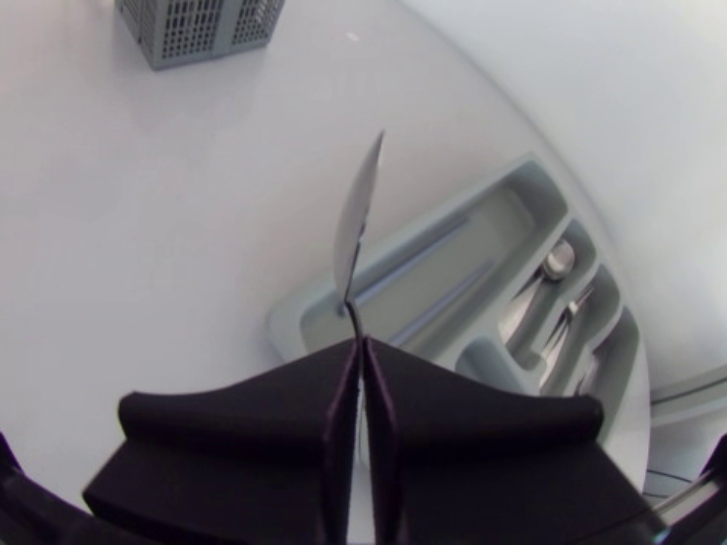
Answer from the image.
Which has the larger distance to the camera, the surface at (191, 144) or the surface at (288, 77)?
the surface at (288, 77)
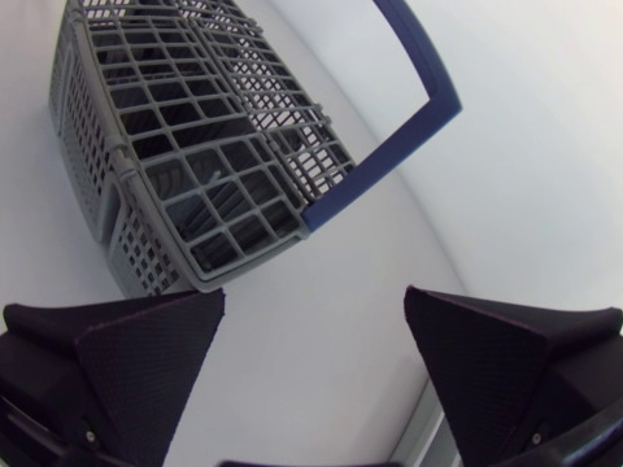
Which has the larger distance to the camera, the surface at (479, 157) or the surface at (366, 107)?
the surface at (366, 107)
